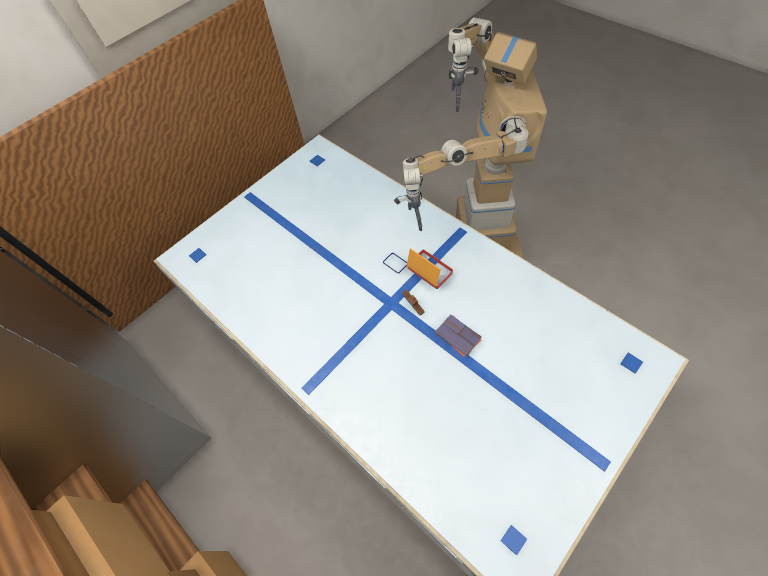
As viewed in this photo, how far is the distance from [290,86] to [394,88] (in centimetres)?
119.6

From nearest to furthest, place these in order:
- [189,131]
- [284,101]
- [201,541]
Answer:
[201,541] → [189,131] → [284,101]

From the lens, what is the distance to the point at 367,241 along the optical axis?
7.775 feet

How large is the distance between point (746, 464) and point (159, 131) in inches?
147.95

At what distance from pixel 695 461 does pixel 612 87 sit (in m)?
3.249

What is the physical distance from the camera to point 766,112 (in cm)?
377.0

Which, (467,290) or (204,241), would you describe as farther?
(204,241)

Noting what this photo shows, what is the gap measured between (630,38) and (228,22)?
397.2cm

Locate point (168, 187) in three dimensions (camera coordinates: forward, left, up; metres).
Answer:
(2.780, 1.349, 0.629)

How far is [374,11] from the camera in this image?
12.211 ft

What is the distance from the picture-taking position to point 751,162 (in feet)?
11.500

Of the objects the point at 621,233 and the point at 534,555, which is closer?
the point at 534,555

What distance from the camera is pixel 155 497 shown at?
236.2 centimetres

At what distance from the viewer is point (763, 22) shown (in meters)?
3.799

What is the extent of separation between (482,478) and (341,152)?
1.970m

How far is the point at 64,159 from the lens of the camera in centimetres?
224.3

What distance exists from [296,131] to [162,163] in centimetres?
104.3

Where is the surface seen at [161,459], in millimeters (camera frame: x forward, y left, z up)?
(2420, 1212, -934)

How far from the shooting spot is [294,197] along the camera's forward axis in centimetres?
256.7

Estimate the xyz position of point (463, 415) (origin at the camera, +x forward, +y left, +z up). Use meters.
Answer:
(1.873, -0.335, -0.538)

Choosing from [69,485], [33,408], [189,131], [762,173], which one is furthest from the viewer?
[762,173]

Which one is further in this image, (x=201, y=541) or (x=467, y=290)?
(x=201, y=541)

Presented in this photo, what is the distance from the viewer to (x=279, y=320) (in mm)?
2166
